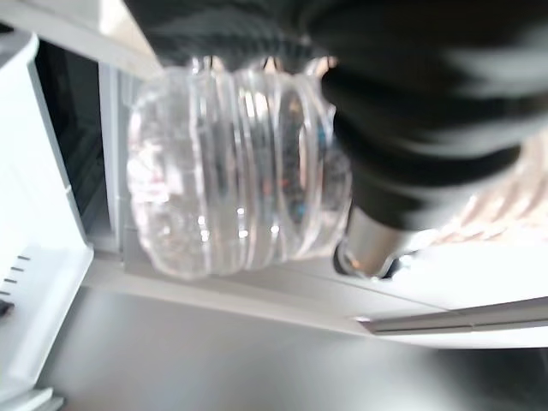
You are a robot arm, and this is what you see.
Prompt: Need depth of point (519, 231) from the camera. Measure in centimeters. Just the number.
Response: 13.8

Prompt: how far point (405, 247) from point (427, 115)
Measure in centimeters. Just the number.
Response: 4.7

Prompt: Which is at less depth: point (405, 247) or point (497, 31)?
Response: point (497, 31)

Prompt: Give an estimate of the distance between point (414, 241) and point (166, 44). Measure in centimeters. Just the number.
Response: 9.2

